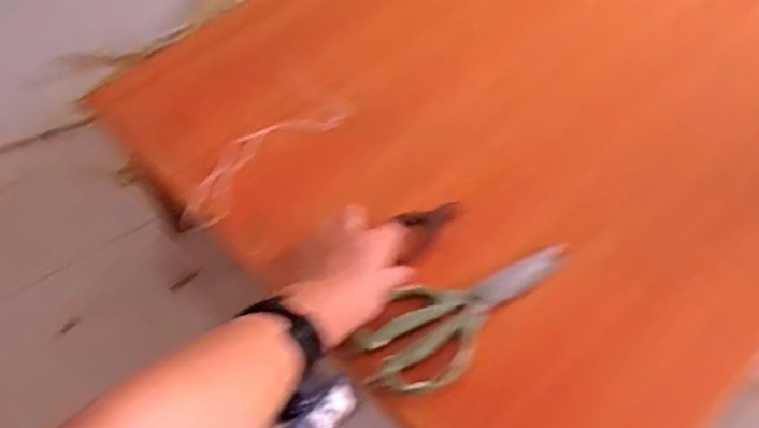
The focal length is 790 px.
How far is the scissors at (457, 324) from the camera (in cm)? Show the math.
Edges: (363, 383), (564, 247)
Physical span across the view ~ 21.4 cm
Span in pixels = sqrt((564 - 363)**2 + (383 - 247)**2) = 243 px
Depth = focal length * physical span / span in pixels = 790 * 21.4 / 243 = 69.6 cm
